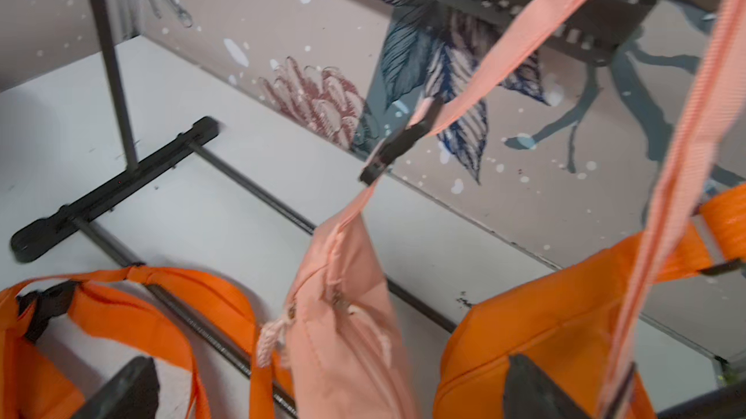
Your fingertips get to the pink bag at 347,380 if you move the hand 1.2 centimeters to the right, 18.5 centimeters down and 12.8 centimeters forward.
